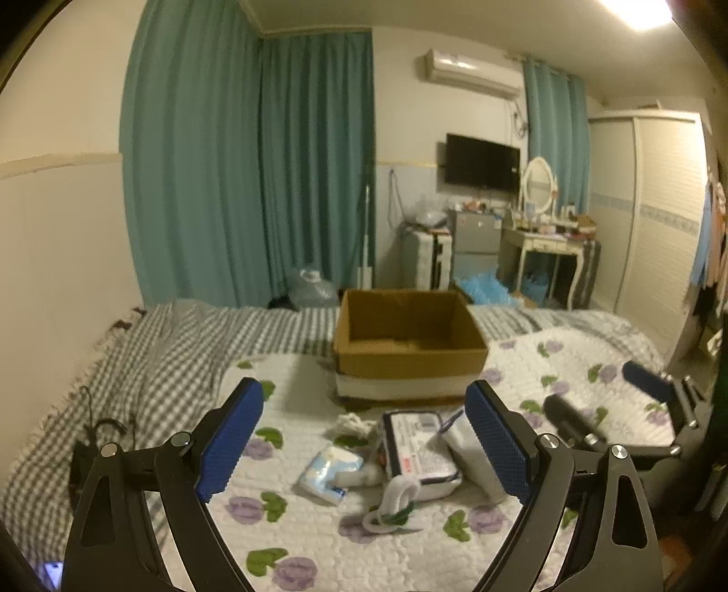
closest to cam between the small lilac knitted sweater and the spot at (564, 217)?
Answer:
Not in the image
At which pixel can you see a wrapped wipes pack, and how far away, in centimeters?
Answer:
(417, 449), 29cm
